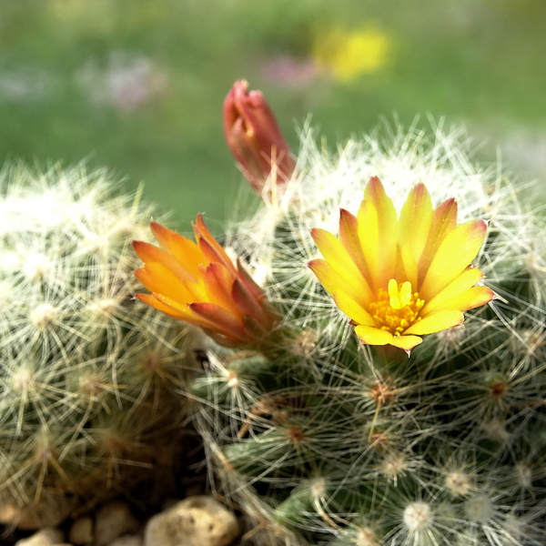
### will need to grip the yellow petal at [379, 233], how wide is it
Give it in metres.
0.005

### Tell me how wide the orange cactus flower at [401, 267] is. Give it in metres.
0.020

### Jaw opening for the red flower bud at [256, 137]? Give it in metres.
0.008

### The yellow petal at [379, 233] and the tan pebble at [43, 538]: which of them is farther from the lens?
tan pebble

